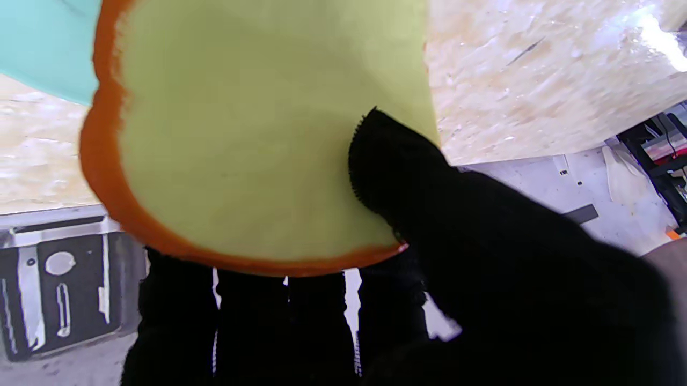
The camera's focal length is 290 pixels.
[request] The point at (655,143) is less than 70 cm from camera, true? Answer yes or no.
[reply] No
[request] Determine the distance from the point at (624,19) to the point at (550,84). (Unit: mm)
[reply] 90 mm
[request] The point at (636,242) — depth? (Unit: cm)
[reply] 72.0 cm
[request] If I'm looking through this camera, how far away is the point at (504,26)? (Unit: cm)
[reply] 23.0 cm
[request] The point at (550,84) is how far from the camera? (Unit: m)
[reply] 0.353 m
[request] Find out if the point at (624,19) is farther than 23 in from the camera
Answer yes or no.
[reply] No
